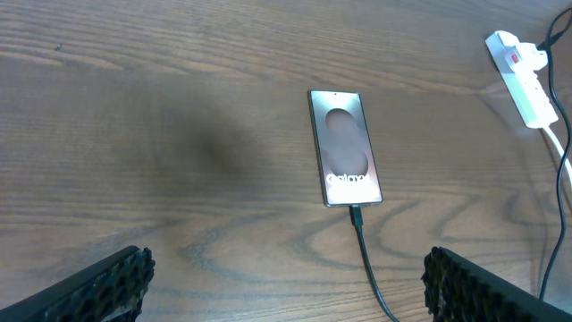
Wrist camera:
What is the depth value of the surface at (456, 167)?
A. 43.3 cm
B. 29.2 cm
A
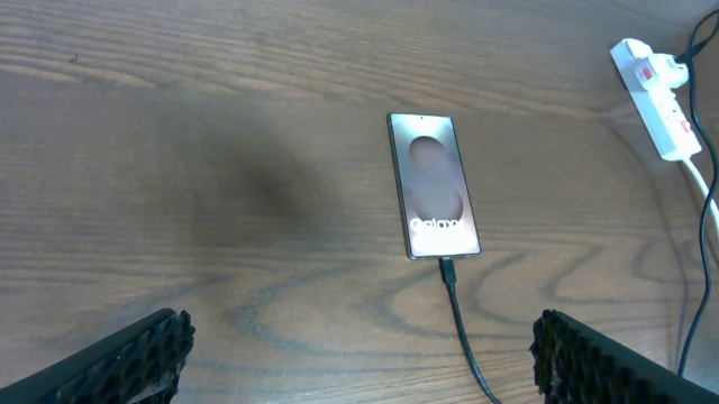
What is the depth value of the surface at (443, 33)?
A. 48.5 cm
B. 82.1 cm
A
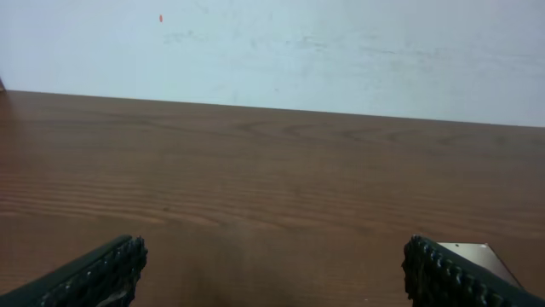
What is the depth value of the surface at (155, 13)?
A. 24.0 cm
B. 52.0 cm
B
